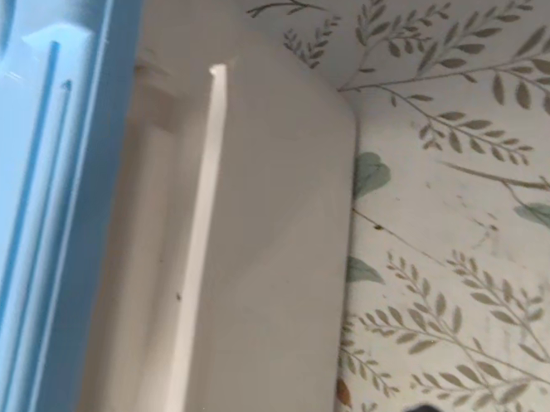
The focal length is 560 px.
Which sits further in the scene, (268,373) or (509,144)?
(509,144)

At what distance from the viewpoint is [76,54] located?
0.121 metres

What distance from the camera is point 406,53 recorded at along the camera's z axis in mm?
276

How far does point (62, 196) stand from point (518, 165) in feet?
0.612

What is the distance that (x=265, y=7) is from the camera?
331mm

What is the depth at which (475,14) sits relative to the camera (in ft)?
0.856

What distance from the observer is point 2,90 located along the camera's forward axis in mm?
138

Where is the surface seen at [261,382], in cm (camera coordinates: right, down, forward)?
(-0.8, 5.7, 21.0)

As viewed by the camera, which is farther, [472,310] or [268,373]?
[472,310]

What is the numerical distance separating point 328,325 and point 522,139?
0.102 metres

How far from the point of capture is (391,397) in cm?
25.7

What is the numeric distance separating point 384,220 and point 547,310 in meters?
0.065

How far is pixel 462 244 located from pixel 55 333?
0.589 ft

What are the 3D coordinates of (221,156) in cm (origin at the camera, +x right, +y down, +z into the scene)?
(-1.8, -1.5, 17.6)

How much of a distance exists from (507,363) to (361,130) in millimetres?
105

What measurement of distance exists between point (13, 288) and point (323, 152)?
15.8cm

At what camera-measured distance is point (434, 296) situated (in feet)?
0.832

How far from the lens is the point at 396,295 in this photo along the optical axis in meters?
0.262

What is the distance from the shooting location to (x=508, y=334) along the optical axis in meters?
0.237

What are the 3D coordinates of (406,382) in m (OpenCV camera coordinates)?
(0.047, 0.064, 0.255)
